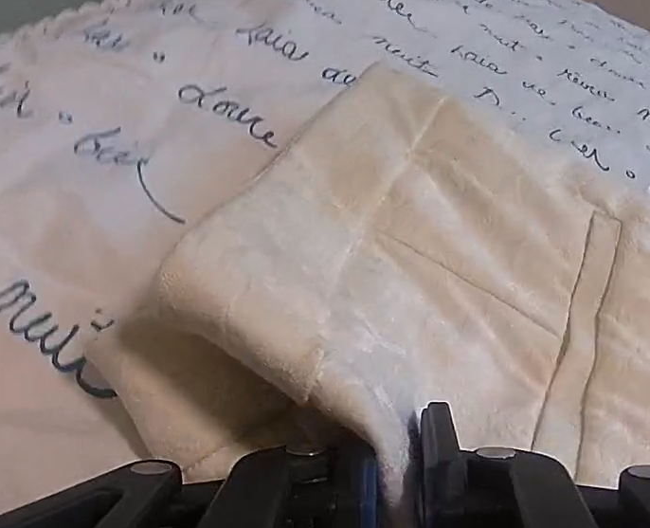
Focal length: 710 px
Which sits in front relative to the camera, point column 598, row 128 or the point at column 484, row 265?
That would be the point at column 484, row 265.
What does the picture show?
A black gripper holds a soft cream-coloured cloth item over a pale fabric printed with dark cursive writing.
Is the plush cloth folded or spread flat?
Folded
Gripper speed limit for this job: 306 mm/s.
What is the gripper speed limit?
306 mm/s
